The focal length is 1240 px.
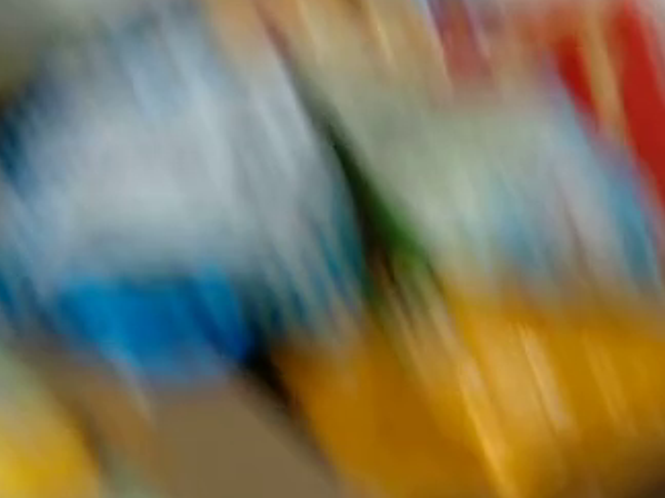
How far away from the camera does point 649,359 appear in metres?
0.404

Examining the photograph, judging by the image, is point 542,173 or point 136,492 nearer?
point 542,173

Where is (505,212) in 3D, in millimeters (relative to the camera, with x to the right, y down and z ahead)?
(58, -12, 416)

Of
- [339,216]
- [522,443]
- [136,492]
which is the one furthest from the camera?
[136,492]

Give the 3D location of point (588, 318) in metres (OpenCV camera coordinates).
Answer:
(0.084, 0.023, 0.408)

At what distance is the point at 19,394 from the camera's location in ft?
1.775

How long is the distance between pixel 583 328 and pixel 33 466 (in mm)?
244

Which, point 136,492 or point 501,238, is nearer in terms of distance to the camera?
point 501,238

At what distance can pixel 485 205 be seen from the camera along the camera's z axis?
41.7 centimetres

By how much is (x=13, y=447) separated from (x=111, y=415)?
1.83 inches

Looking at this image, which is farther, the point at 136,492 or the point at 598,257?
the point at 136,492

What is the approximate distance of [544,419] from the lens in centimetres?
38.5

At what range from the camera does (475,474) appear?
38.7 centimetres

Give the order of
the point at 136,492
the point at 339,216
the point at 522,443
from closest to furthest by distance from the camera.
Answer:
the point at 522,443, the point at 339,216, the point at 136,492

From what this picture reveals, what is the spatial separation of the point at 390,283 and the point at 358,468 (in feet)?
0.207

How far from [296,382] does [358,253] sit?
49mm

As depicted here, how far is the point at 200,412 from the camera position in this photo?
45.3cm

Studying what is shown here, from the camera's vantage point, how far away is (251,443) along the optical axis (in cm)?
44.1

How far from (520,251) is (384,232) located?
46mm

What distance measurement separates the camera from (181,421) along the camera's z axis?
1.527 ft

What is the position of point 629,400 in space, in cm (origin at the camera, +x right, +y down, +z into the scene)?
(9.5, 4.8, 39.4)

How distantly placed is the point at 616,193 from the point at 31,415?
267mm

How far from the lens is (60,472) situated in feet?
1.699
